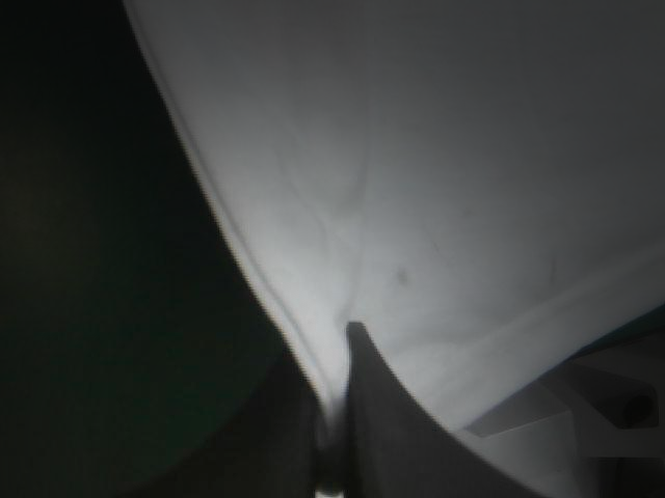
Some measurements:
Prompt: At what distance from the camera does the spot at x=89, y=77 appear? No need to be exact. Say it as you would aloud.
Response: One hundred thirty-eight millimetres.

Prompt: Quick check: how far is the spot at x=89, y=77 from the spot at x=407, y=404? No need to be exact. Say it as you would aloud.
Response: One hundred sixteen millimetres.

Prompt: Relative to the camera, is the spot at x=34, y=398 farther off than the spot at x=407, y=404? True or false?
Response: True.

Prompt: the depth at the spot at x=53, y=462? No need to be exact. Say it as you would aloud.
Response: One hundred sixty-seven millimetres.

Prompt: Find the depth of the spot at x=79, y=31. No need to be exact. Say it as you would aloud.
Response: One hundred thirty-five millimetres.

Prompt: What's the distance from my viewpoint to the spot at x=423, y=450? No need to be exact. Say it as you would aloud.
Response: Sixty-nine millimetres.

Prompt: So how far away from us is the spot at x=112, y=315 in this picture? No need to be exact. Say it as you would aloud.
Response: One hundred fifty-seven millimetres.

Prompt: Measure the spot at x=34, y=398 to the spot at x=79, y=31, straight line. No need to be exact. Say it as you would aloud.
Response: One hundred ten millimetres.

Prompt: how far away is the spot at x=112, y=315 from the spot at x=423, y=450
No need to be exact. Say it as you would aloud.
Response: One hundred eighteen millimetres.

